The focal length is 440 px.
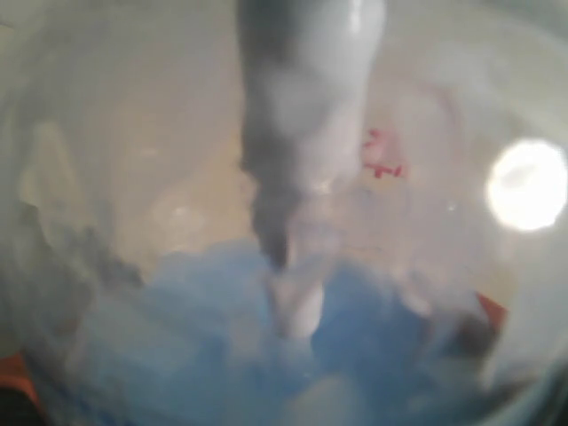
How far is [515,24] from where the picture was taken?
0.331 m

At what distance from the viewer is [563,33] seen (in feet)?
1.069

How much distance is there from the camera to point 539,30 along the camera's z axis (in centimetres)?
32.9
